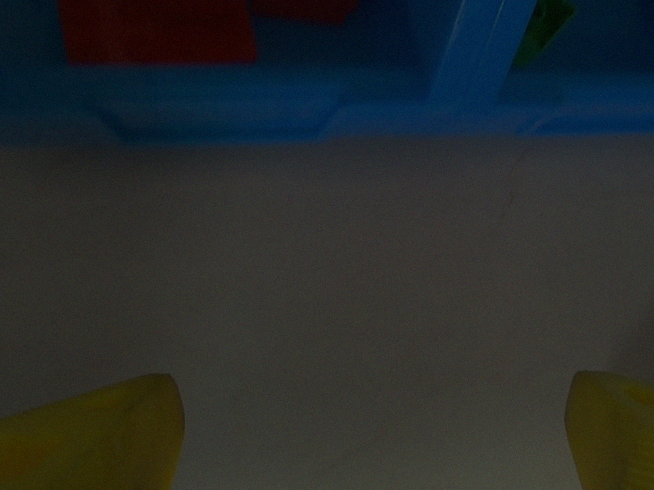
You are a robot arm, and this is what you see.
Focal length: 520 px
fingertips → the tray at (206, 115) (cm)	10.4
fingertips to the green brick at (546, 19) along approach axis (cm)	17.3
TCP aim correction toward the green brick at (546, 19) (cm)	right 7.7 and up 4.8
